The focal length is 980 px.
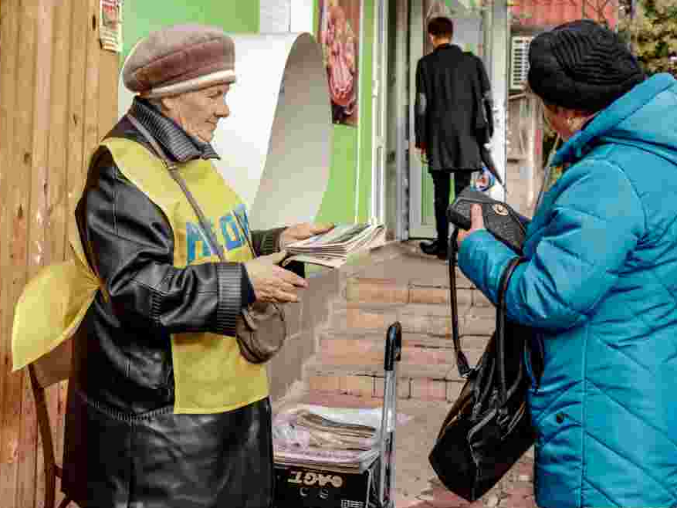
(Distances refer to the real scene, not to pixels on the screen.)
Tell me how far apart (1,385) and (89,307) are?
0.95 m

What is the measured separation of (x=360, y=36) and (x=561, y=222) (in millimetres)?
6240

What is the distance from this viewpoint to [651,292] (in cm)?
210

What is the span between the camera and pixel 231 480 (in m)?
2.22

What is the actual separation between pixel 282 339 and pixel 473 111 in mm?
6194

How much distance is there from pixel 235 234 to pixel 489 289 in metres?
0.60

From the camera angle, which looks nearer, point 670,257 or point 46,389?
point 670,257

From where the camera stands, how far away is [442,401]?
605 centimetres

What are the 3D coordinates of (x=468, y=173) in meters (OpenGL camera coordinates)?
(1.11, 0.69, -8.34)

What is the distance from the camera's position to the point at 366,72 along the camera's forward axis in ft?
28.2

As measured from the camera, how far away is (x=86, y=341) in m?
2.17

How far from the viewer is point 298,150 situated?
3.62m

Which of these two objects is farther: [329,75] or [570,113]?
[329,75]

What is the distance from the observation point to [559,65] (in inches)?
85.2

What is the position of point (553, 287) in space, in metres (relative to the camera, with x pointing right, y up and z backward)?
(0.46, -0.07, -2.08)

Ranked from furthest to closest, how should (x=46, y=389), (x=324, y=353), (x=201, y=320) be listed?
(x=324, y=353), (x=46, y=389), (x=201, y=320)

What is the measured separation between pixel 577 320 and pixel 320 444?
143 centimetres

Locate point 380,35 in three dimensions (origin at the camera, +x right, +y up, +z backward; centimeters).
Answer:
(40, 204, -911)

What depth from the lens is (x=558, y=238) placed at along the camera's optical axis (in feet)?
6.85

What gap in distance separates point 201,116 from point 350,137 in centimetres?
569

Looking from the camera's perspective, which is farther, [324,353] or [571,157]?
[324,353]

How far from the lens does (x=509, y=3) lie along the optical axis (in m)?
9.90

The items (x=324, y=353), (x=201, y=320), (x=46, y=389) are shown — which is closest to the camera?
(x=201, y=320)
